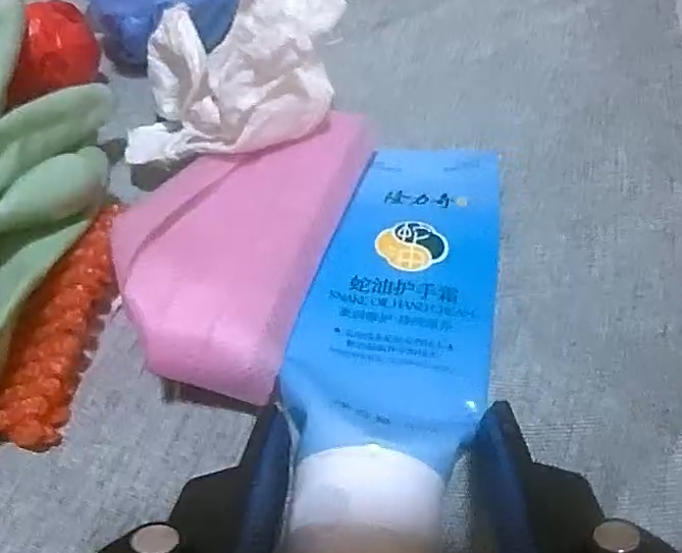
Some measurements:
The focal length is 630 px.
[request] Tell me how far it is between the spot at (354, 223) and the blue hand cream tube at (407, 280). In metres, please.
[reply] about 0.020 meters
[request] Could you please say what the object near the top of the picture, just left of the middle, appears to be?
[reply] It appears to be a crumpled piece of white tissue or similar thin material.
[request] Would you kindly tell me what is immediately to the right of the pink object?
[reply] A blue tube of hand cream
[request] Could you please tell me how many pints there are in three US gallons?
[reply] There are 24 US pints in three US gallons.
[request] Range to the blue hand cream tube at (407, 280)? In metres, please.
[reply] about 0.138 meters
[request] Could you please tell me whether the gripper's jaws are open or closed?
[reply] Open, with the jaws apart
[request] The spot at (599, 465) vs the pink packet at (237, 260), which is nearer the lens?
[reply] the spot at (599, 465)
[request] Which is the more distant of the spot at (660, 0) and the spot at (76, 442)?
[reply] the spot at (660, 0)
